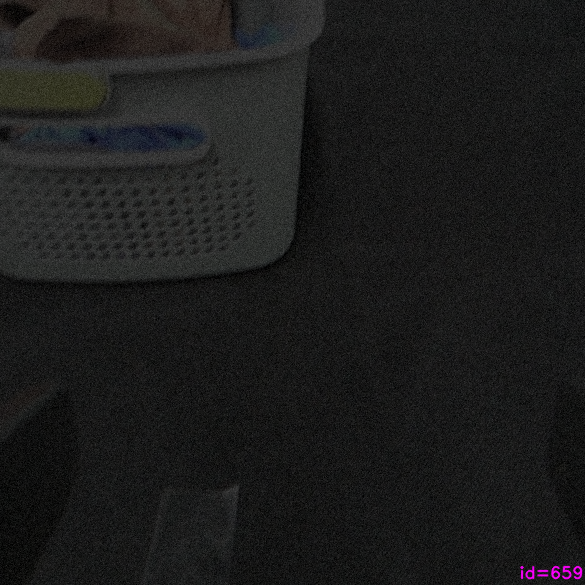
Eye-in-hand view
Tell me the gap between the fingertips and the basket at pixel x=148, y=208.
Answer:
About 29.6cm
